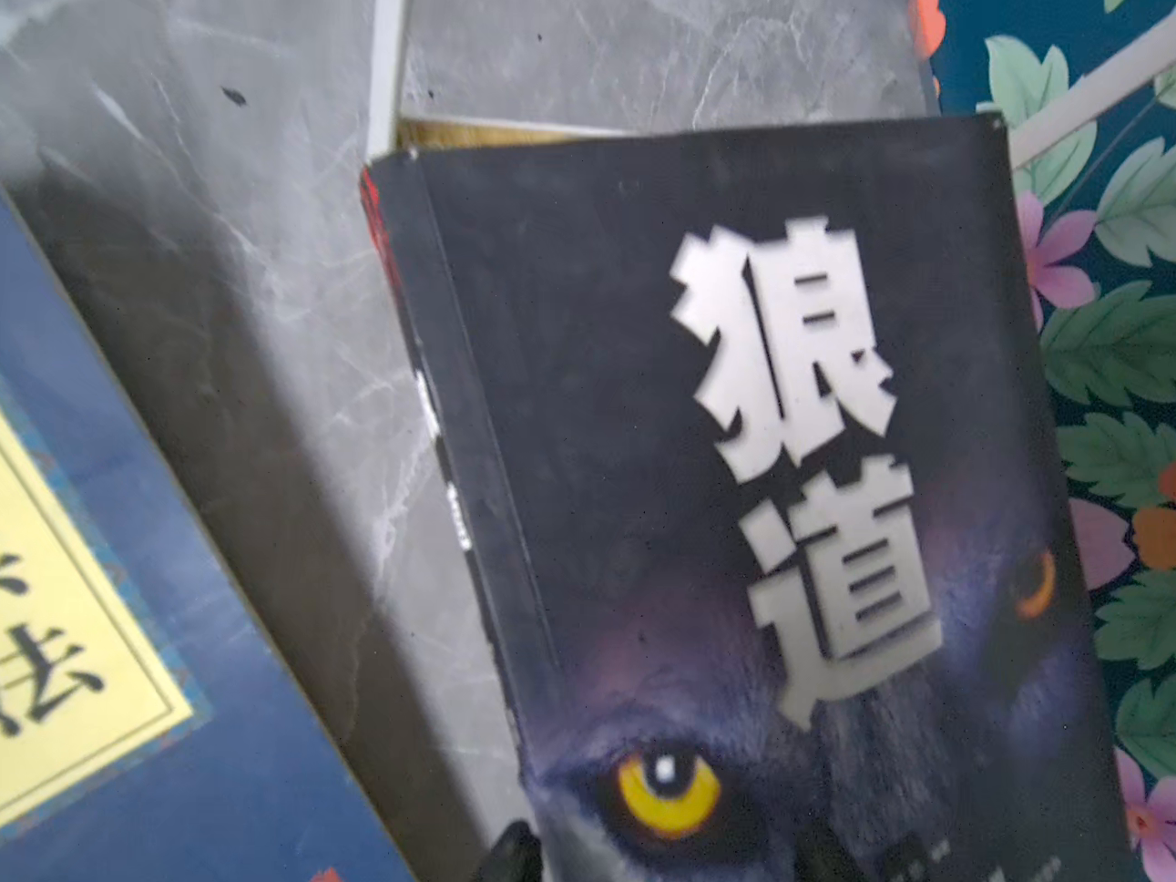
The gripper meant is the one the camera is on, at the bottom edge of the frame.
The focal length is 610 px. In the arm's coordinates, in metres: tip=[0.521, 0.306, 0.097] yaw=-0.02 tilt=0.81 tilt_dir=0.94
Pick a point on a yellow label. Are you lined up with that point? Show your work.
Yellow label: pixel (42, 693)
Going straight down, the gripper lands at: (619, 825)
Gap right in the picture ≈ -0.084 m
Gap up in the picture ≈ 0.021 m
Picture right, in the arm's axes = (cos(yaw), sin(yaw)) = (cos(-0.02), sin(-0.02)) = (1.000, -0.020)
Picture up, in the arm's axes = (-sin(yaw), cos(yaw)) = (0.020, 1.000)
Move = gap right · picture right + gap up · picture up = -0.084 · (1.000, -0.020) + 0.021 · (0.020, 1.000) = (-0.084, 0.023) m
New position = tip + move = (0.521, 0.306) + (-0.084, 0.023) = (0.437, 0.329) m
Distance to move = √((-0.084)² + 0.023²) = 0.087 m
Lined up (within 0.02 m)? 0.087 ≥ 0.02, so no
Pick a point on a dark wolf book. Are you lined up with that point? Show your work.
Dark wolf book: pixel (722, 337)
Going straight down, the gripper lands at: (619, 825)
Gap right in the picture ≈ 0.017 m
Gap up in the picture ≈ 0.083 m
Picture right, in the arm's axes = (cos(yaw), sin(yaw)) = (cos(-0.02), sin(-0.02)) = (1.000, -0.020)
Picture up, in the arm's axes = (-sin(yaw), cos(yaw)) = (0.020, 1.000)
Move = gap right · picture right + gap up · picture up = 0.017 · (1.000, -0.020) + 0.083 · (0.020, 1.000) = (0.019, 0.083) m
New position = tip + move = (0.521, 0.306) + (0.019, 0.083) = (0.540, 0.389) m
Distance to move = √(0.019² + 0.083²) = 0.085 m
Lined up (within 0.02 m)? 0.085 ≥ 0.02, so no
